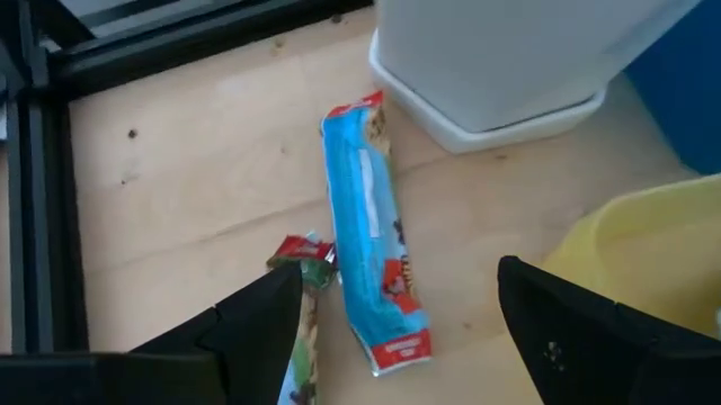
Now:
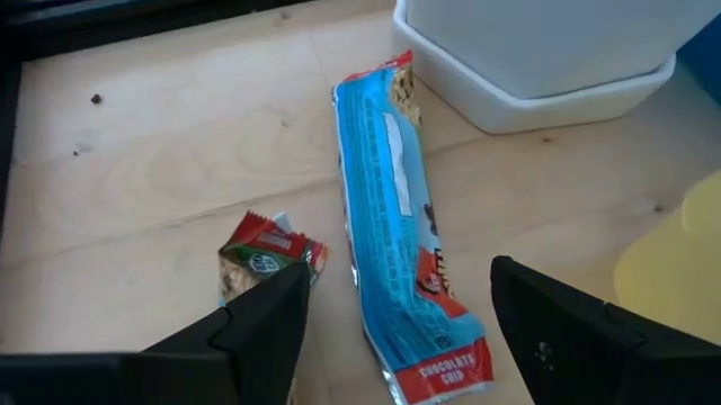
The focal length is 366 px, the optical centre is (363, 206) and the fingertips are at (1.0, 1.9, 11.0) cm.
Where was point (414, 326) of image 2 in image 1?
[380, 320]
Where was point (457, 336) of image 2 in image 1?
[409, 326]
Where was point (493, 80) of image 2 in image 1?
[449, 117]
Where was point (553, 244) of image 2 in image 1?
[498, 248]
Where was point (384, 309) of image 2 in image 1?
[360, 308]
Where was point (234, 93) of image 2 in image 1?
[242, 124]
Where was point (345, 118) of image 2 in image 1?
[329, 153]
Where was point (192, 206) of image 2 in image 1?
[217, 223]
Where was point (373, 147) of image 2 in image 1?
[350, 181]
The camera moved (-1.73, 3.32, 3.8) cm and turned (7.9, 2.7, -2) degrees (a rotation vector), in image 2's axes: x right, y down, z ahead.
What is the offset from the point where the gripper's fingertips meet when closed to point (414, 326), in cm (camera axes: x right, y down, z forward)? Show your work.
In image 1: (380, 320)
Lens distortion: small
Without the rotation = (380, 320) rotated by (-7.9, -2.7, 2) degrees = (358, 378)
Parallax in x = 358 - 414 = -56 px
Pixels from centre = 358 - 363 = -5 px
Depth = (focal length × move right - pixels from centre × move ahead) / parallax = (366 × (-1.73) - (-5) × 3.8) / (-56) = (-633.18 - (-19)) / (-56) = -614.18 / (-56) = 11.0 cm
Right of the camera = (x - centre x) × depth / focal length = (414 - 363) × 11.0 / 366 = 1.5 cm
Down from the camera = (y - centre y) × depth / focal length = (326 - 206) × 11.0 / 366 = 3.6 cm
From the fingertips = (right, down, depth) - fingertips = (1.5, 3.6, 11.0) - (1.0, 1.9, 11.0) = (0.5, 1.7, 0.0) cm
Is that point where the fingertips would close? maybe
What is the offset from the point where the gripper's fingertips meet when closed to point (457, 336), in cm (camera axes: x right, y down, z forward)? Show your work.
In image 1: (409, 326)
Lens distortion: small
Without the rotation = (409, 326) rotated by (-7.9, -2.7, 2) degrees = (388, 386)
Parallax in x = 388 - 457 = -69 px
Pixels from centre = 388 - 363 = 25 px
Depth = (focal length × move right - pixels from centre × move ahead) / parallax = (366 × (-1.73) - 25 × 3.8) / (-69) = (-633.18 - 95) / (-69) = -728.18 / (-69) = 10.6 cm
Right of the camera = (x - centre x) × depth / focal length = (457 - 363) × 10.6 / 366 = 2.7 cm
Down from the camera = (y - centre y) × depth / focal length = (336 - 206) × 10.6 / 366 = 3.8 cm
From the fingertips = (right, down, depth) - fingertips = (2.7, 3.8, 10.6) - (1.0, 1.9, 11.0) = (1.7, 1.9, -0.4) cm
Is that point where the fingertips would close? maybe
